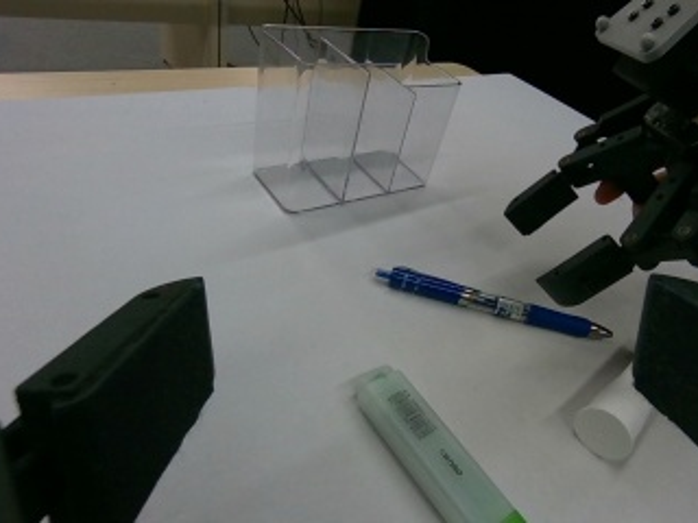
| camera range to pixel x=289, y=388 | 0.219 m |
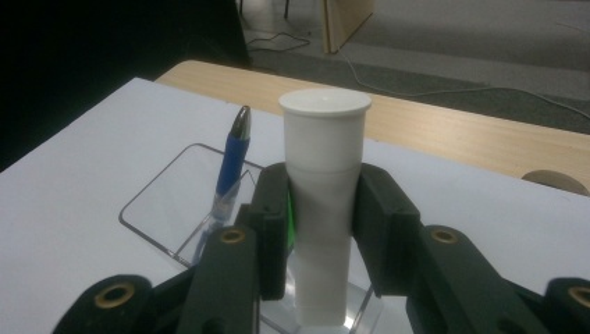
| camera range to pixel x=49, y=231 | 0.293 m |
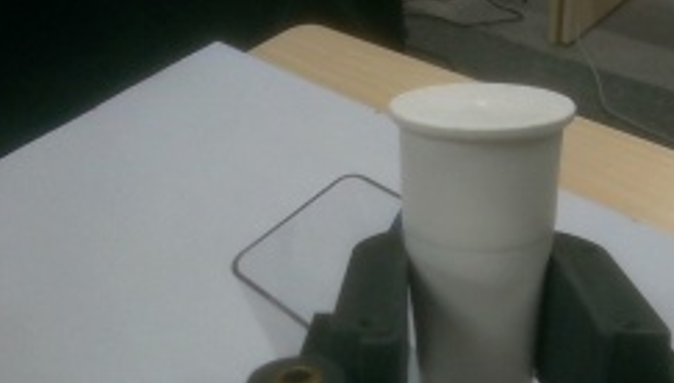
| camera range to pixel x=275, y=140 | 0.439 m |
